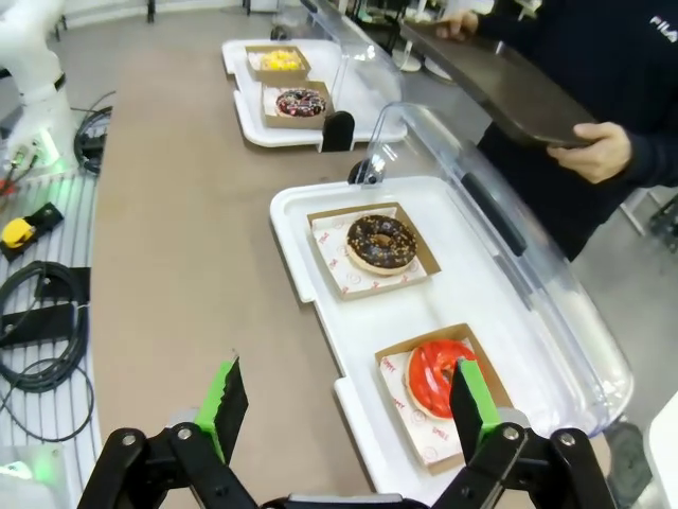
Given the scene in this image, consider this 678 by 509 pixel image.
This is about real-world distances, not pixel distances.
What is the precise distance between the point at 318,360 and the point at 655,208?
3.999 metres

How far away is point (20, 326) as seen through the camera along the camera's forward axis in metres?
0.466

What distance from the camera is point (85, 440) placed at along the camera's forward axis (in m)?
0.417

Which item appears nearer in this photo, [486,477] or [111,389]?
[486,477]

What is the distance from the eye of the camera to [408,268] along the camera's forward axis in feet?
1.670

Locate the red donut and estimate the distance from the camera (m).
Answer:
(429, 375), 0.392 m

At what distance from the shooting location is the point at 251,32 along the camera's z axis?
9.761 feet

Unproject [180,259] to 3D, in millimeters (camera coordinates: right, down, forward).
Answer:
(-203, -4, 463)

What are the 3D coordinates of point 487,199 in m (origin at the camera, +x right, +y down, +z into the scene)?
(0.133, -0.056, 0.325)

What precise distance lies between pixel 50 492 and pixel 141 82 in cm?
79.7

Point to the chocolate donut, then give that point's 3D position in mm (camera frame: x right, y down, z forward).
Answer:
[381,242], at (56, -26, 504)

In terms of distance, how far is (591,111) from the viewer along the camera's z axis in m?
0.520

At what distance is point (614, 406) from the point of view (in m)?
0.251

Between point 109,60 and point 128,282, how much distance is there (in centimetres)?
297.7

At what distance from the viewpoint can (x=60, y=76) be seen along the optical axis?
600mm

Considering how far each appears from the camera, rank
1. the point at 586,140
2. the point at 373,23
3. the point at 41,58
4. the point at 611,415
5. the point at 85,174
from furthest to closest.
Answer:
the point at 373,23, the point at 85,174, the point at 41,58, the point at 586,140, the point at 611,415

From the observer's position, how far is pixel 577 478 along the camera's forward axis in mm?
70

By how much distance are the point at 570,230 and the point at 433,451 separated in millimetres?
611

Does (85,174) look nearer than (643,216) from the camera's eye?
Yes
